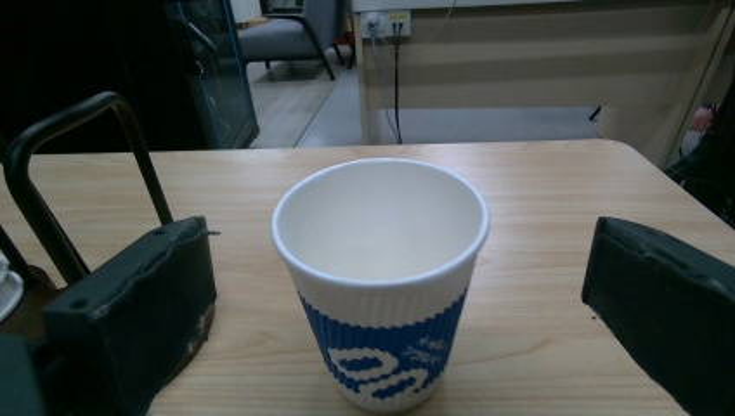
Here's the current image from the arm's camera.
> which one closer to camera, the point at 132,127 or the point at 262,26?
point at 132,127
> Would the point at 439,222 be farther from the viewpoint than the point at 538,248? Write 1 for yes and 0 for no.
0
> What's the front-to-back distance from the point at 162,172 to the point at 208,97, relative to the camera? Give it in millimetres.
1145
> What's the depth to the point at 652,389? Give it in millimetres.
168
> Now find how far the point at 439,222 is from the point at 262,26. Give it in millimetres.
3269
